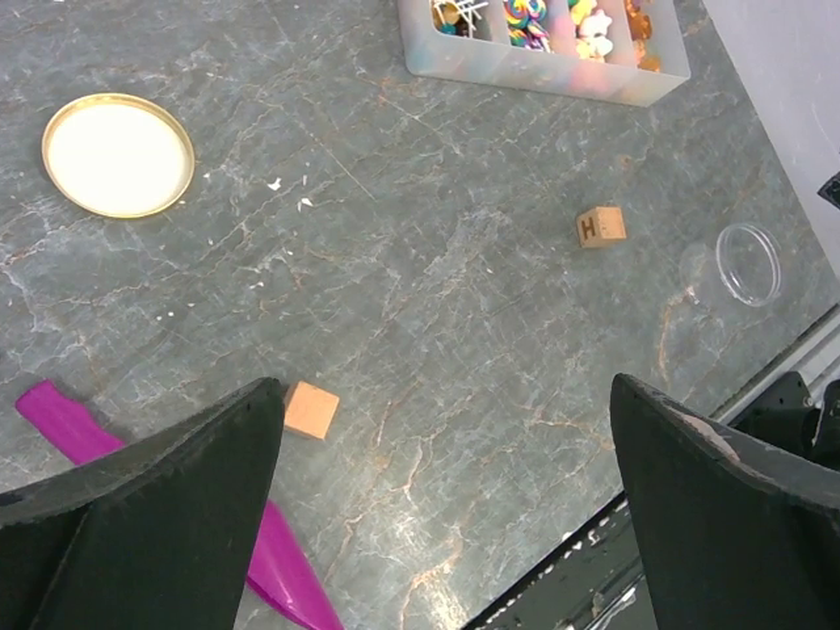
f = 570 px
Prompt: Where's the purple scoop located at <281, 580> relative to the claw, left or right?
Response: left

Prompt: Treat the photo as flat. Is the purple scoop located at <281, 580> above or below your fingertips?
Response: below

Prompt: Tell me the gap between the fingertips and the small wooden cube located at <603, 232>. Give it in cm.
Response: 40

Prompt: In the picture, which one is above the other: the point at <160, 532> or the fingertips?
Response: the fingertips

